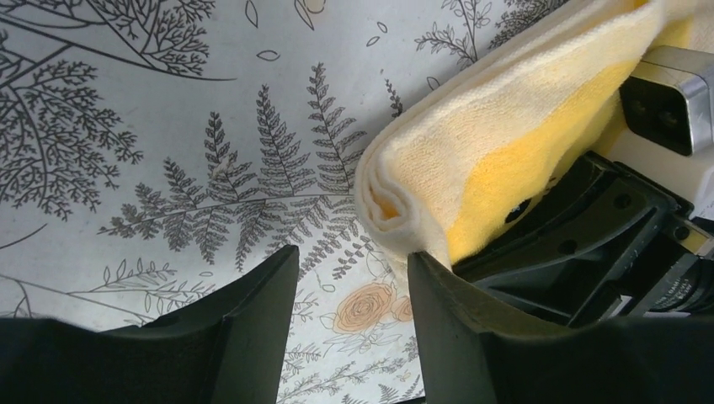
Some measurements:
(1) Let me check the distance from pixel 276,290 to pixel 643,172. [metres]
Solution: ~0.197 metres.
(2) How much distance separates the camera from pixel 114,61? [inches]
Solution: ~3.7 inches.
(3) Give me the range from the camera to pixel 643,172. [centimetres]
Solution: ~18.9 centimetres.
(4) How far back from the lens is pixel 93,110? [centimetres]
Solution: ~9.8 centimetres.
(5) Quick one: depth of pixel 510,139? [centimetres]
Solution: ~16.0 centimetres.
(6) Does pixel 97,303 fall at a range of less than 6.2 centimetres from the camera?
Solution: No.
